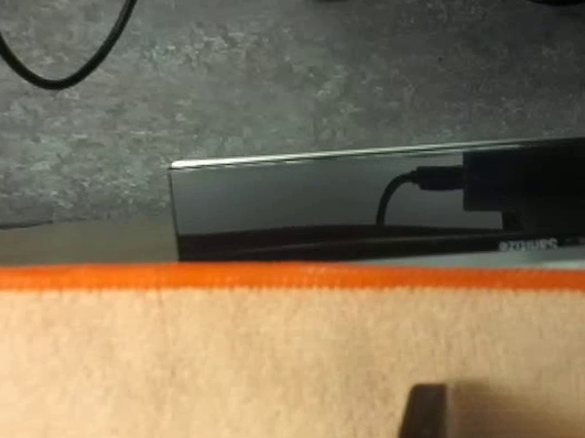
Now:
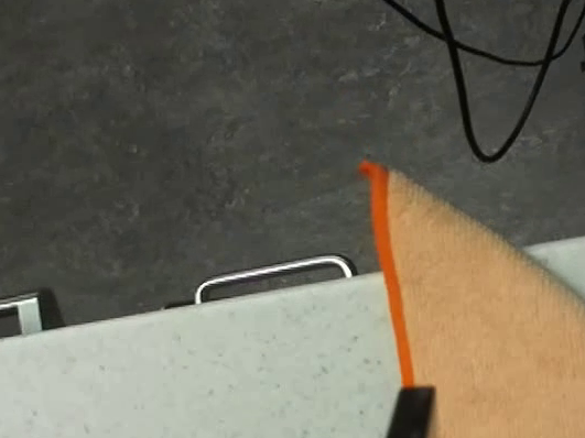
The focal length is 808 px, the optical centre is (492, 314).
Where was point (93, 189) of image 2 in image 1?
out of view
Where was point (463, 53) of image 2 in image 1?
out of view
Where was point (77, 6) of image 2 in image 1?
out of view
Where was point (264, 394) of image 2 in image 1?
out of view
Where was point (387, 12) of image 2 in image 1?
out of view
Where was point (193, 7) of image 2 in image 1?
out of view
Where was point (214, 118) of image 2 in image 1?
out of view
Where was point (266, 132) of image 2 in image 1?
out of view
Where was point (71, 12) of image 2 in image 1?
out of view
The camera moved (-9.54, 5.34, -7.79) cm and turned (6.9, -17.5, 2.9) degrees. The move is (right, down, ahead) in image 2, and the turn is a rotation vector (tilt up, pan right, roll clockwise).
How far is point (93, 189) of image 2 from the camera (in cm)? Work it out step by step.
Same point in image 1: out of view, so can't triangulate
Estimated depth ≈ 156.7 cm
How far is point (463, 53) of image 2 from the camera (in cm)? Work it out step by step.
Same point in image 1: out of view, so can't triangulate
Estimated depth ≈ 125.4 cm
